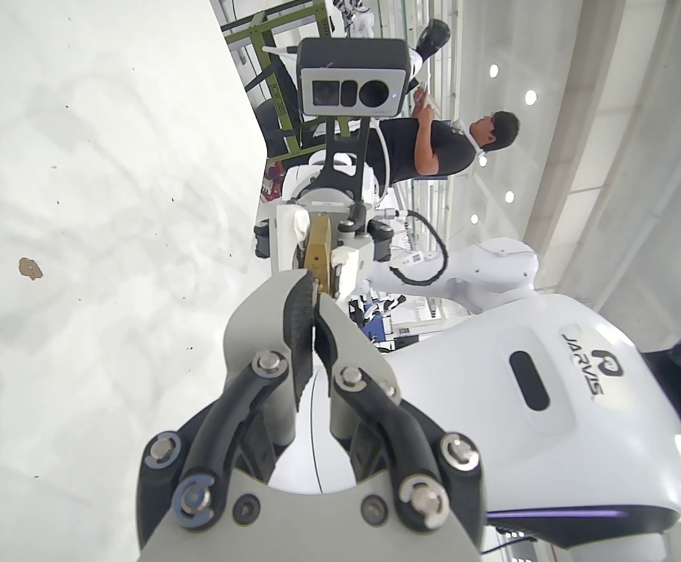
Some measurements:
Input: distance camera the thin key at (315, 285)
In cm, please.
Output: 12.3 centimeters
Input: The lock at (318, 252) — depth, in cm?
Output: 15.2 centimeters
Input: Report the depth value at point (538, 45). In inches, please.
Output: 143.6 inches
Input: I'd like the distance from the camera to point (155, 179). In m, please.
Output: 0.288 meters
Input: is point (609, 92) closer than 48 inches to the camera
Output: nope
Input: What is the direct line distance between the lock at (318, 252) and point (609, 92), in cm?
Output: 416.8 centimeters
